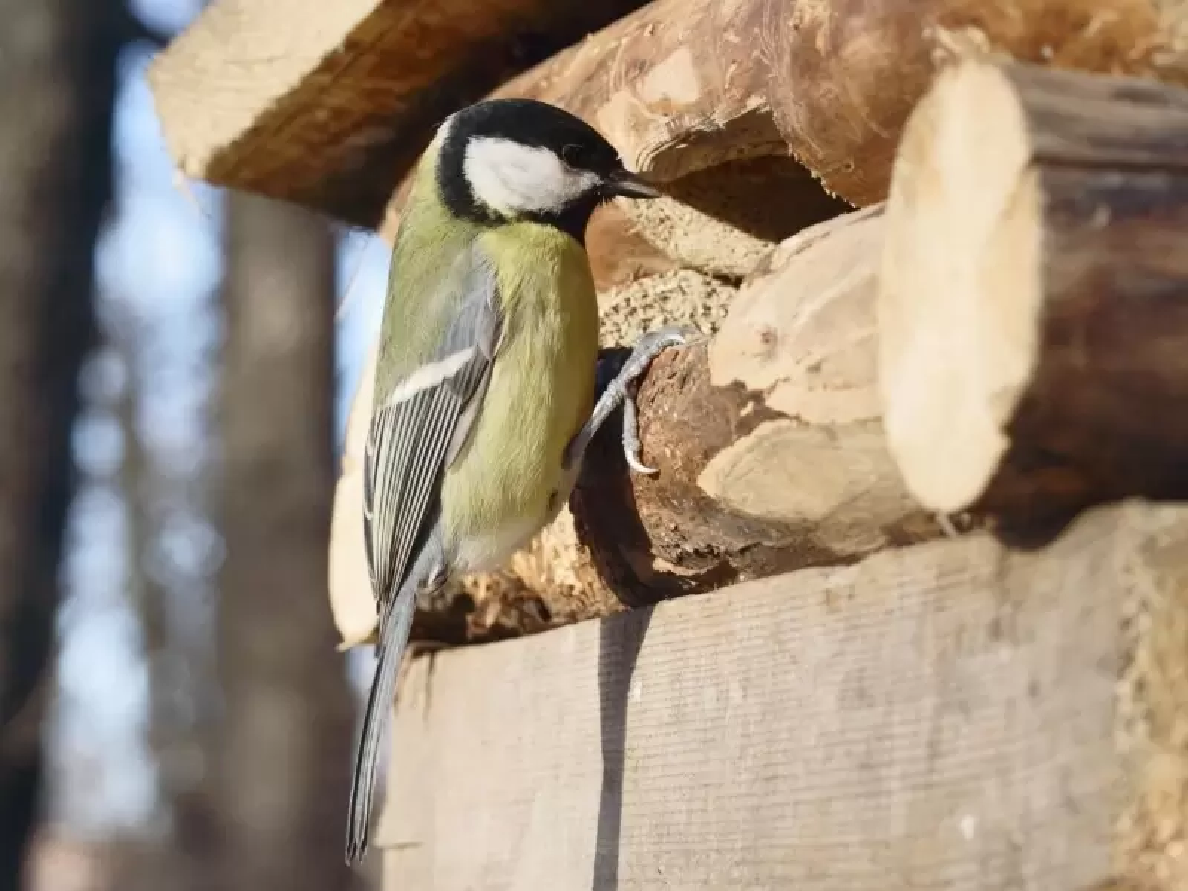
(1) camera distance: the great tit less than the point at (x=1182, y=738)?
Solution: no
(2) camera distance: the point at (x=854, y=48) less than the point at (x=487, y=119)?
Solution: yes
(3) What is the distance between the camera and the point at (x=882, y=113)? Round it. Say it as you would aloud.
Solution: thirty centimetres
